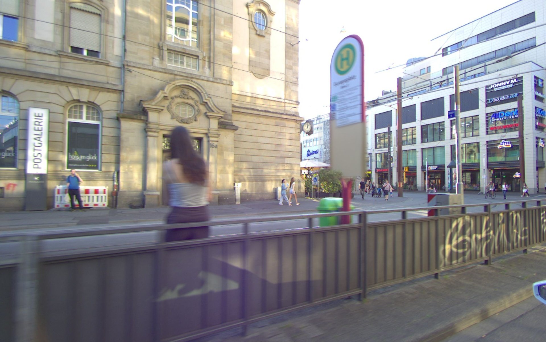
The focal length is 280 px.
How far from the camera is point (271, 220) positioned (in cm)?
1049

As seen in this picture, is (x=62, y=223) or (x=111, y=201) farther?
(x=111, y=201)

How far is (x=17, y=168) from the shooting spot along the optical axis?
13279 millimetres

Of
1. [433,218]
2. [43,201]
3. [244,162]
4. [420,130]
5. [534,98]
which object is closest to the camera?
[433,218]

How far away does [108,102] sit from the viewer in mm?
15182

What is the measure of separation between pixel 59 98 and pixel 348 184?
54.2ft

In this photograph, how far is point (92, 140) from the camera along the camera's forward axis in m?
15.2

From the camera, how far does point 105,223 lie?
9.60 m

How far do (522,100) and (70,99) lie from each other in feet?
180

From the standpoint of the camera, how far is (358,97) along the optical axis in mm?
3041

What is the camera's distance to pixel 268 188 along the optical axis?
2082 cm

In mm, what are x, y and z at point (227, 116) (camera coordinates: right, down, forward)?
(-3071, -3472, 18070)

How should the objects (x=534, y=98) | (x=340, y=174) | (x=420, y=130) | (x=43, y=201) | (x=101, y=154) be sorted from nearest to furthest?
(x=340, y=174)
(x=43, y=201)
(x=101, y=154)
(x=534, y=98)
(x=420, y=130)

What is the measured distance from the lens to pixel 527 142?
1612 inches

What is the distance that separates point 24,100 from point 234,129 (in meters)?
11.2

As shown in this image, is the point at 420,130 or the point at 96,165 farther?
the point at 420,130

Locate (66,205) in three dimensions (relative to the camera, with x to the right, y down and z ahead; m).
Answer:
(-10.23, 1.53, 13.71)

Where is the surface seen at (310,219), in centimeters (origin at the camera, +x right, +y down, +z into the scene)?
(140, 175, 1104)

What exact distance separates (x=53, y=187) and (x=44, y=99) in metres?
4.22

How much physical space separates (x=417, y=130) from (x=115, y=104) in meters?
55.0

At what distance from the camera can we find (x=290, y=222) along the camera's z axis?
1025 centimetres

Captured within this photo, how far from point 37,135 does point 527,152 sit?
5557 centimetres
